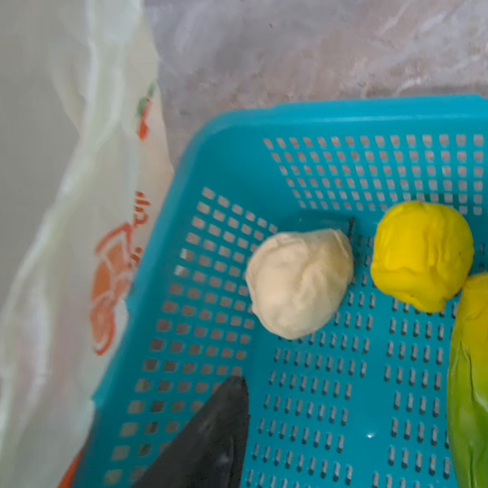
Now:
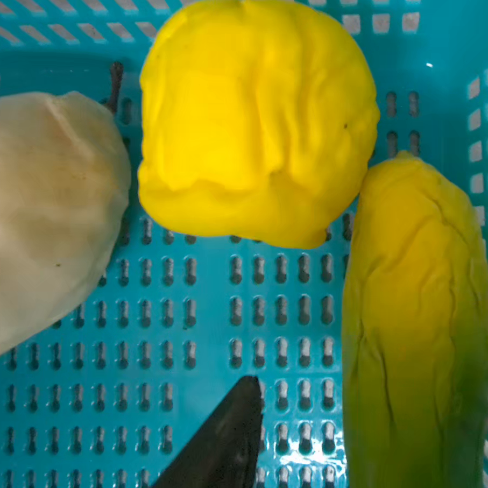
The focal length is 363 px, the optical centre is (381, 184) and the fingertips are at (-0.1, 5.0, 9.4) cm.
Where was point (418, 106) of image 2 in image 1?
out of view
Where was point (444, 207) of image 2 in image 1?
out of view
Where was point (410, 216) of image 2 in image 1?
[486, 297]
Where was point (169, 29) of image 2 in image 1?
[395, 211]
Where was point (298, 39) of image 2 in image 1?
[444, 219]
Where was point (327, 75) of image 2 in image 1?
[454, 233]
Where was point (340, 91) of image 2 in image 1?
[458, 239]
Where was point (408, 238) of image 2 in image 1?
[484, 306]
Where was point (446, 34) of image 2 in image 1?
out of view
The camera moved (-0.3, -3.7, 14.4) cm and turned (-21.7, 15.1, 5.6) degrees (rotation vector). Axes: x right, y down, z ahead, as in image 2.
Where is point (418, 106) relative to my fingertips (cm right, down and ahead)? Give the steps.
Same point in image 1: out of view, so can't triangulate
Depth ≈ 14.8 cm
Right of the camera ≈ 1.5 cm
Down from the camera ≈ -3.0 cm
From the fingertips = (right, down, depth) − fingertips = (1.5, -3.0, 14.8) − (-0.1, 5.0, 9.4) = (1.6, -8.0, 5.4) cm
If I closed now, would that point be between the fingertips? no
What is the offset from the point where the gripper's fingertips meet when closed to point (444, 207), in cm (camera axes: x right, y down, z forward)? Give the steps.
Same point in image 1: out of view, so can't triangulate
Depth ≈ 10.4 cm
Right of the camera = (x − centre x) × depth / focal length = (444 − 381) × 10.4 / 363 = 1.8 cm
Down from the camera = (y − centre y) × depth / focal length = (207 − 184) × 10.4 / 363 = 0.7 cm
From the fingertips = (right, down, depth) − fingertips = (1.8, 0.7, 10.4) − (-0.1, 5.0, 9.4) = (1.9, -4.3, 1.0) cm
If I closed now, would that point be between the fingertips? no
